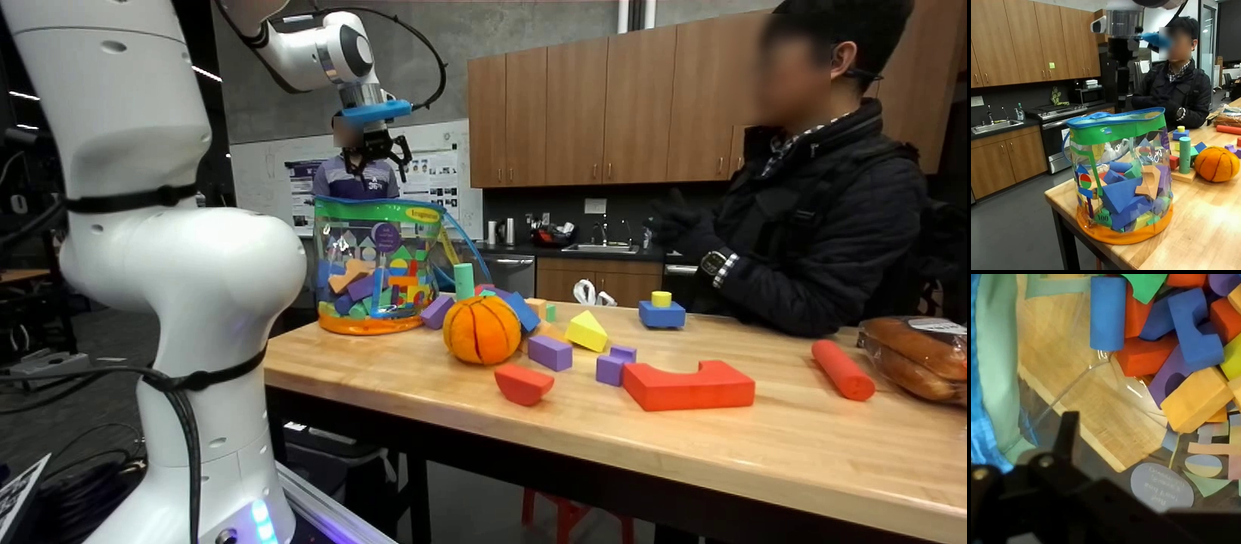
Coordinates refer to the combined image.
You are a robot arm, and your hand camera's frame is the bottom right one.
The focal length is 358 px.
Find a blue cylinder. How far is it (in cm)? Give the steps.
Location: (1107, 314)
Opposite edges: (1106, 351), (1108, 276)
Size in the image = sqrt((1108 - 1106)**2 + (351 - 276)**2) = 75 px
Physical size ~ 7.7 cm
Distance = focal length * physical size / size in the image = 358 * 7.7 / 75 = 36.8 cm
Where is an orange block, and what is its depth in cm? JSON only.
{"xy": [1197, 398], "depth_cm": 38.9}
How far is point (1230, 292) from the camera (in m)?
0.359
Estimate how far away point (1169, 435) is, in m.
0.409
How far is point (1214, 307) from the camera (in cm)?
37.1
